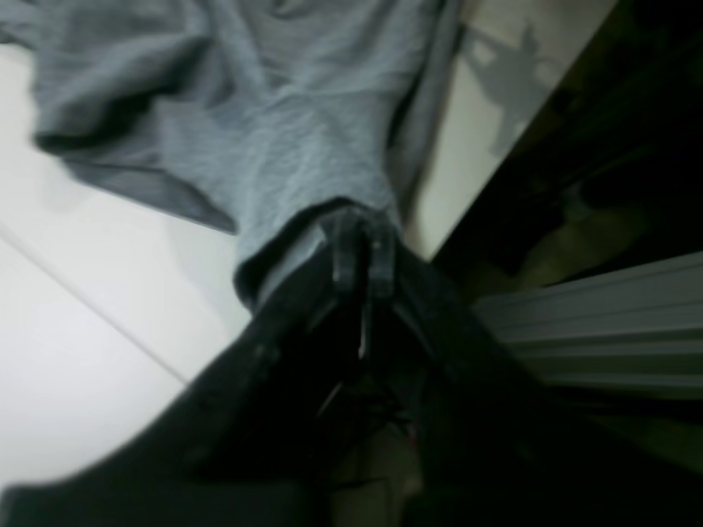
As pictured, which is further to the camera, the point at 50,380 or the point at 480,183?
the point at 480,183

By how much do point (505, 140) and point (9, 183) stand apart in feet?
1.38

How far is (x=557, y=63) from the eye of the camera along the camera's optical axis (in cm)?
45.8

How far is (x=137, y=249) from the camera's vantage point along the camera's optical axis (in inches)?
11.38

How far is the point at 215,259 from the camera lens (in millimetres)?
302

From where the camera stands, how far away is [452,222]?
36.9 cm

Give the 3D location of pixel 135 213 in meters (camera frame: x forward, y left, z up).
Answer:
(0.294, 0.156, 0.036)

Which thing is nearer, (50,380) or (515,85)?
(50,380)

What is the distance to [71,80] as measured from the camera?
28.3 centimetres

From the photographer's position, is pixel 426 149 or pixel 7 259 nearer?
pixel 7 259

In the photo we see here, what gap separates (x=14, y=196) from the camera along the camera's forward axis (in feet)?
0.91

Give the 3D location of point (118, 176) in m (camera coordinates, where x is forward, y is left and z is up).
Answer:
(0.291, 0.166, 0.062)

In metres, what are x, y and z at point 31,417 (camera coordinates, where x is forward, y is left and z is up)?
(0.249, 0.197, -0.095)

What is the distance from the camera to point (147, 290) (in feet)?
0.93

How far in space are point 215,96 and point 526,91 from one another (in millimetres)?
329

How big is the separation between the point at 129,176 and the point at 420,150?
239 mm

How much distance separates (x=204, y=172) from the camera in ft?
0.93

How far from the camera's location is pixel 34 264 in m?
0.27

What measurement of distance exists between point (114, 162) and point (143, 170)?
0.02m

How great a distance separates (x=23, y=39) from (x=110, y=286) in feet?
0.64

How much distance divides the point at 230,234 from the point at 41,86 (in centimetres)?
16.2
